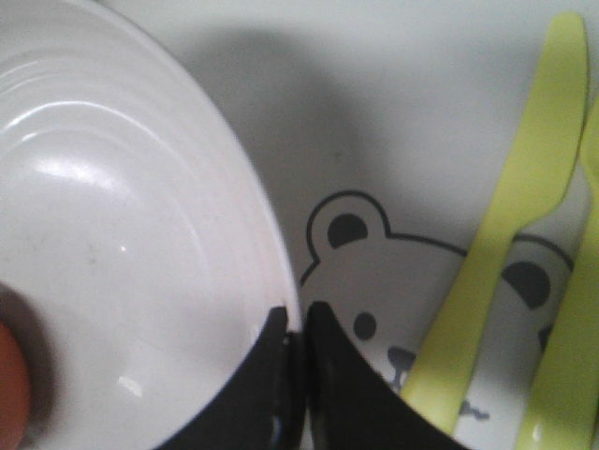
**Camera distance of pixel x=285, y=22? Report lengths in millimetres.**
Approximately 219 millimetres.

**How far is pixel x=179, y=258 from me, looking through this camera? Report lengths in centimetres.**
Approximately 15.1 centimetres.

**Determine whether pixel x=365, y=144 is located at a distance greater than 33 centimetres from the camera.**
No.

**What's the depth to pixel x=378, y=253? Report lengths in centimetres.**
Approximately 19.2 centimetres.

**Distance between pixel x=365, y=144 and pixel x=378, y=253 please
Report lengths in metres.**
Approximately 0.047 metres.

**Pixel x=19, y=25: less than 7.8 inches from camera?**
Yes.

